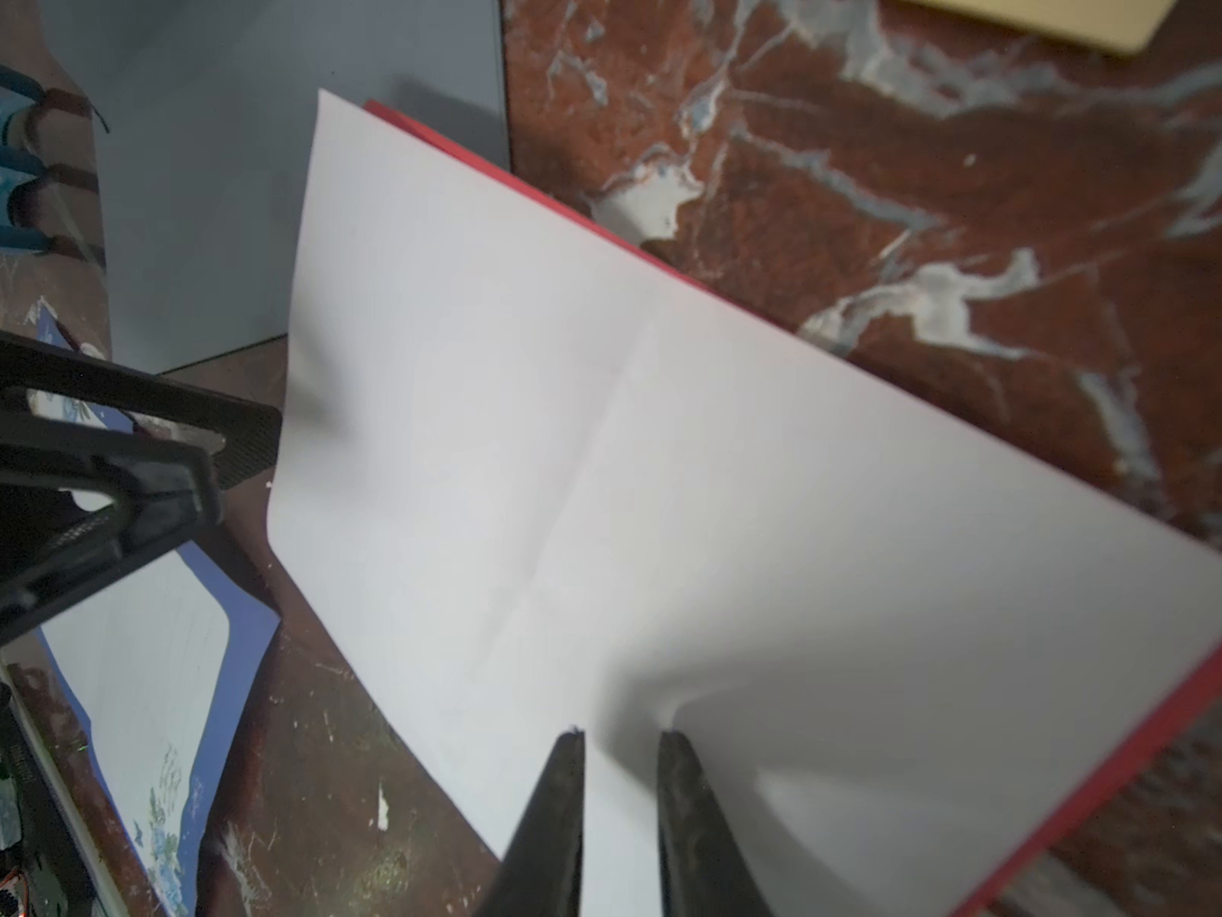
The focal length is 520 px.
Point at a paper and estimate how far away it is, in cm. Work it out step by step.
Location: (616, 520)
Edges: (285, 413), (1052, 810)
Apparent size = √((1052 − 285)² + (810 − 413)²) = 864 px
True size ≈ 17.7 cm
Depth = focal length × true size ÷ apparent size = 520 × 17.7 ÷ 864 = 10.7 cm
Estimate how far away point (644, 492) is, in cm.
9.4
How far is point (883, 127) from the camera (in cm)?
7.4
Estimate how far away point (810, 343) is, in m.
0.081
